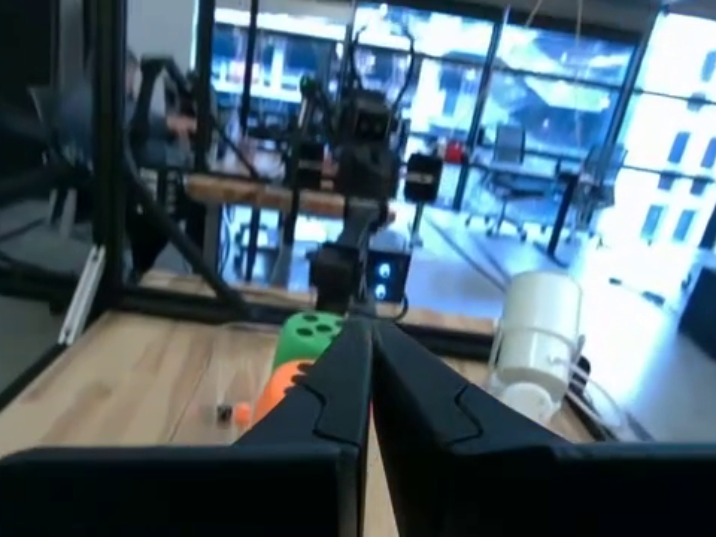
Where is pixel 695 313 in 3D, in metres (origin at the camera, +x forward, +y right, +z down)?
(3.439, 2.310, 0.312)

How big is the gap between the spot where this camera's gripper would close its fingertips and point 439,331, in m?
0.76

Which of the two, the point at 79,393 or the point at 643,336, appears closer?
the point at 79,393

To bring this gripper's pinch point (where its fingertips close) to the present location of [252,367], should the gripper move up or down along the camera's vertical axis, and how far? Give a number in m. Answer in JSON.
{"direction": "down", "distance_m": 0.122}

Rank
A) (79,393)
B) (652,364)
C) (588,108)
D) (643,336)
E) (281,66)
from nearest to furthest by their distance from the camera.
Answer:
(79,393) → (652,364) → (643,336) → (281,66) → (588,108)

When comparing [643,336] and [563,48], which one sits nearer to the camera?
[643,336]

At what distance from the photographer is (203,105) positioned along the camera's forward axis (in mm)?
2100

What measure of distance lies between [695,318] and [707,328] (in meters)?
0.12

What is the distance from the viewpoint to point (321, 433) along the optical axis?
0.199 ft

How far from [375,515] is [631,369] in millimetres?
2979

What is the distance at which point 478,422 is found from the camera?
63 mm

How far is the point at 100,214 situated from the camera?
2.337 feet

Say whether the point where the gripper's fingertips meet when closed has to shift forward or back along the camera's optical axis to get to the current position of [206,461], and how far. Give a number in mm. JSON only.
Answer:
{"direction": "back", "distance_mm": 75}

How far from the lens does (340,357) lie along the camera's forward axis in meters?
0.09

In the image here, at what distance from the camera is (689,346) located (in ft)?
11.23

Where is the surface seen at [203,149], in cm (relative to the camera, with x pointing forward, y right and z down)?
(205.6, -66.4, -50.9)

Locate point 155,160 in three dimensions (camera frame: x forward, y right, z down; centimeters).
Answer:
(185.5, -79.0, -42.2)

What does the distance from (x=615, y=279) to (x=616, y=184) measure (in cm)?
90.1

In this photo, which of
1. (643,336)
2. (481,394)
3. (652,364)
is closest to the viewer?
(481,394)

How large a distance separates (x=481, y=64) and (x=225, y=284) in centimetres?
429.1

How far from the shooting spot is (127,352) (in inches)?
26.10

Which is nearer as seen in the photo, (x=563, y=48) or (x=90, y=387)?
(x=90, y=387)

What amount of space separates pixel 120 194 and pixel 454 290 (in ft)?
9.38

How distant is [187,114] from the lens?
225.5 cm

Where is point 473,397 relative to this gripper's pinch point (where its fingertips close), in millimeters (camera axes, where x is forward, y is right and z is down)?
(-39, 12, 0)

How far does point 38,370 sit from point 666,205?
201.57 inches

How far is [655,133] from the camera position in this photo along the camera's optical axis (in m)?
4.44
